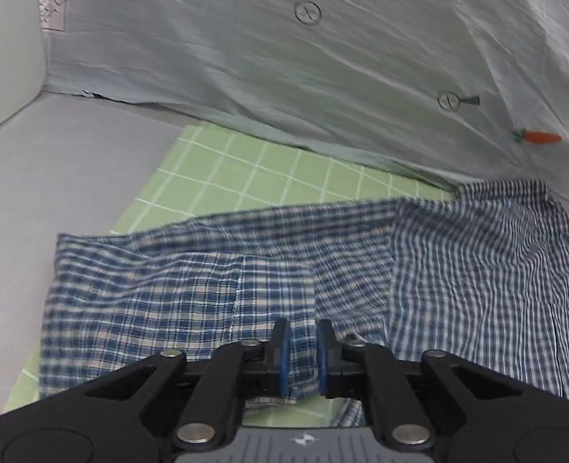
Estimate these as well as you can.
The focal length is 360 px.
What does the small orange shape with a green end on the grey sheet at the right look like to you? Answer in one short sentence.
It looks like a carrot.
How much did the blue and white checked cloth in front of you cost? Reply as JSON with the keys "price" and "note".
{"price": null, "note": "I can't tell the price from the photo."}
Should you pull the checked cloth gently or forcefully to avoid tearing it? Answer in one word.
Gently
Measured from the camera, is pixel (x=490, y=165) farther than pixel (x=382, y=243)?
Yes.
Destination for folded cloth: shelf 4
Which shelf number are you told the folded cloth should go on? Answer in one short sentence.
It should go on shelf 4.
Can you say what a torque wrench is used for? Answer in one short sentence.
It is used to tighten bolts or nuts to a set torque.
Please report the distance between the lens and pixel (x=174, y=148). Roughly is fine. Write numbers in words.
Three hundred ninety-eight millimetres.
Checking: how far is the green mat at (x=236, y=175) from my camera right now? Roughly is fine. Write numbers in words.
Three hundred ninety-two millimetres.
